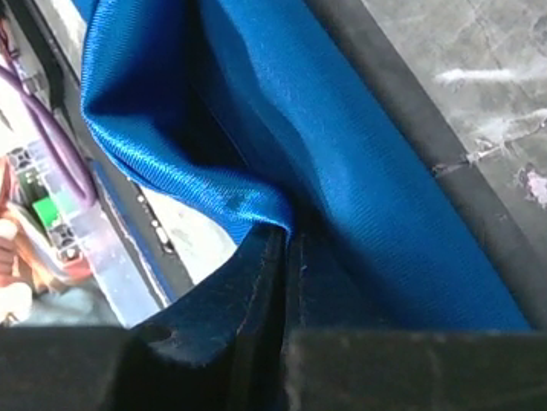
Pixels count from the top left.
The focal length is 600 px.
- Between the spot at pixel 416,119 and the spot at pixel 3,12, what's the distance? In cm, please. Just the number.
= 34.7
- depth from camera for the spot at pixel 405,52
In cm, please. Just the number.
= 9.6
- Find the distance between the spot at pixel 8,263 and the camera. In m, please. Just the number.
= 0.889
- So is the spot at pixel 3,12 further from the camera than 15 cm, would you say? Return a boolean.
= true
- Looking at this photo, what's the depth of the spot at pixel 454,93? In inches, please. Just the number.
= 3.6
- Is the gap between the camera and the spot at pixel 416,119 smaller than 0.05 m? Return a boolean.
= false
